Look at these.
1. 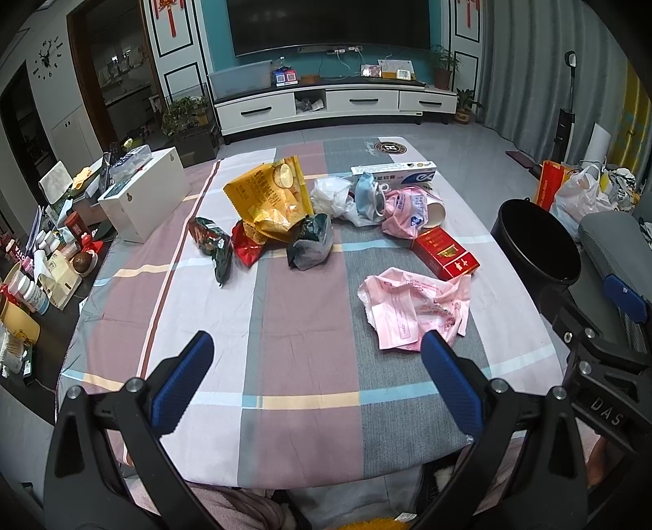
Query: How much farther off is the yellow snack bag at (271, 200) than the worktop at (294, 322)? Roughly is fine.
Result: About 46 mm.
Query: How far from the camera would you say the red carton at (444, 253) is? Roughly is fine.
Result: About 311 mm.
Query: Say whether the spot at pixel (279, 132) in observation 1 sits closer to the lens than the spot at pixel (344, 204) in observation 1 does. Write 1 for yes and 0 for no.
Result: 0
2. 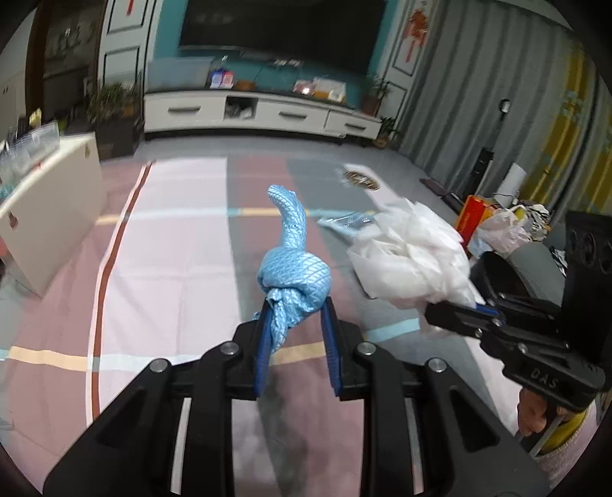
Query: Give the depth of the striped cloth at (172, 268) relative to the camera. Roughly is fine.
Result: About 235 mm.
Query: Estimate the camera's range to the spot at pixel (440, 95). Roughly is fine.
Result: About 1744 mm.
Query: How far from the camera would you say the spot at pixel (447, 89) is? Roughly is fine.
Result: About 1639 mm.
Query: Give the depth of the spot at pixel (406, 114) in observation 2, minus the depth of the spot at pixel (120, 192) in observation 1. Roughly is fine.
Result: 1883 mm.
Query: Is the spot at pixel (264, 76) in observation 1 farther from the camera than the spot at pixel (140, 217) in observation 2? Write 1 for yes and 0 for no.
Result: 1
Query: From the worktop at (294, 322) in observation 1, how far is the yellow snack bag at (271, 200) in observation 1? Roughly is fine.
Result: About 167 mm.
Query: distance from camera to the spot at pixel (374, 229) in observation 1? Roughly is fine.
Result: About 381 mm.
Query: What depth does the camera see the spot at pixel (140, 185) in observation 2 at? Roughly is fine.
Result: About 324 mm.
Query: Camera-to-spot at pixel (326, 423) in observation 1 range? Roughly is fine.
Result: About 209 mm.
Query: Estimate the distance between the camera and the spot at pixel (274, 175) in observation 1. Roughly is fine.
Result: About 331 mm.
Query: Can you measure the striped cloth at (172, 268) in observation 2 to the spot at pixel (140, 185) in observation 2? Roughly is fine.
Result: About 199 mm.
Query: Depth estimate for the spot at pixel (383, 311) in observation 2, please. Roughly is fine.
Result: About 258 mm.
